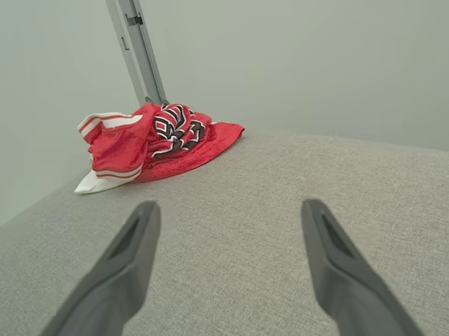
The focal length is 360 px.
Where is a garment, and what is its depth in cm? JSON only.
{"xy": [151, 144], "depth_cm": 45.2}
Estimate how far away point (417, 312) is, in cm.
24.1
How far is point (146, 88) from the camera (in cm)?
114.6
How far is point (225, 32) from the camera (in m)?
0.903
